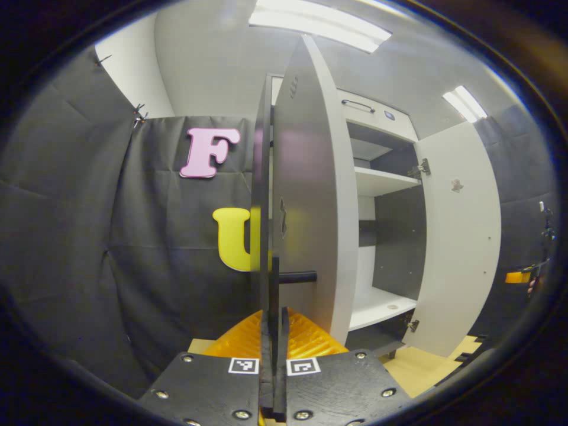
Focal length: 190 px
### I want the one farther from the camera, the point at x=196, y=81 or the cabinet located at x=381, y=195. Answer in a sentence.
It would be the point at x=196, y=81.

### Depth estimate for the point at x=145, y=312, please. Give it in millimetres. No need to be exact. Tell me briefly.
Looks like 560 millimeters.

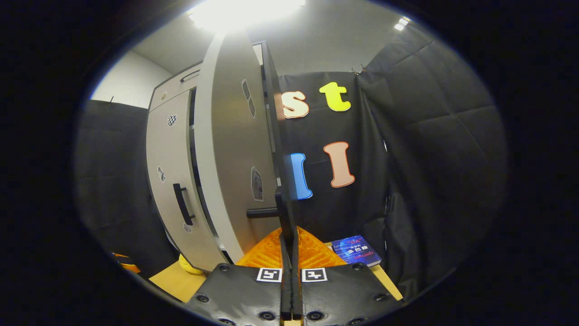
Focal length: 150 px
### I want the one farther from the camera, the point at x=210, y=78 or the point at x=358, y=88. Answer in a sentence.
It would be the point at x=358, y=88.

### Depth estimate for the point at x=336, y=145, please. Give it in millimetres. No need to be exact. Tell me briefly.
Looks like 877 millimeters.

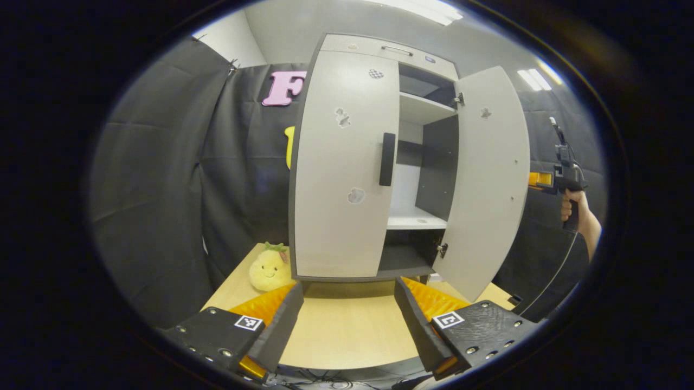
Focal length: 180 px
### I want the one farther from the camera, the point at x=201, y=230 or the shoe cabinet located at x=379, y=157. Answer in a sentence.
It would be the point at x=201, y=230.

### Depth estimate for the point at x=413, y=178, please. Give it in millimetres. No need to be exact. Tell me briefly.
Looks like 782 millimeters.

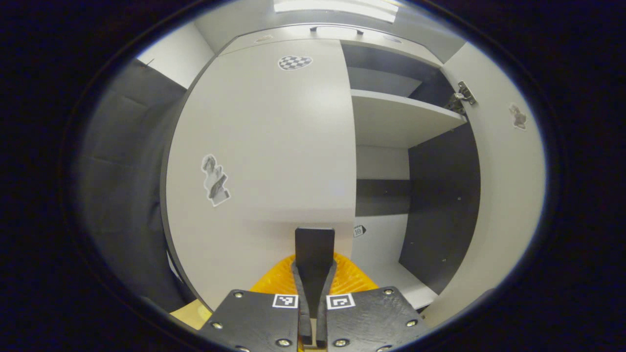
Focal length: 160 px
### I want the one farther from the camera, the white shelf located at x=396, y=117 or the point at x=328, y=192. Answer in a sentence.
It would be the white shelf located at x=396, y=117.

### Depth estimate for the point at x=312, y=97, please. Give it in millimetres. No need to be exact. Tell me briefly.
Looks like 158 millimeters.

